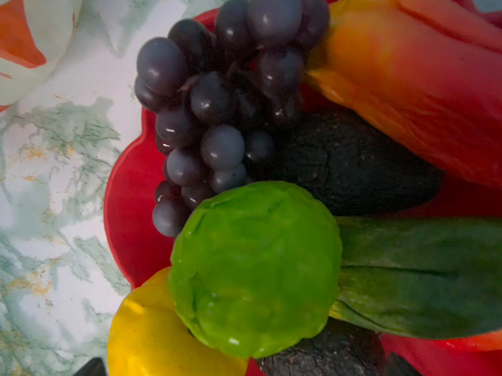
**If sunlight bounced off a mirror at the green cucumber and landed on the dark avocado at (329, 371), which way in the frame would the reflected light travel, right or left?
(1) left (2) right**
(1) left

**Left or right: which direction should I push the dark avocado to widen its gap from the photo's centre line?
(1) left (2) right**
(2) right

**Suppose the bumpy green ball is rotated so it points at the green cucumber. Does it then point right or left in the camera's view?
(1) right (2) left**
(1) right

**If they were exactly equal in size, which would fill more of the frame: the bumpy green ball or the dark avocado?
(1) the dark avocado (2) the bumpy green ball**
(2) the bumpy green ball

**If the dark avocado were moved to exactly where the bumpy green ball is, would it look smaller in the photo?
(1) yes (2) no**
(2) no

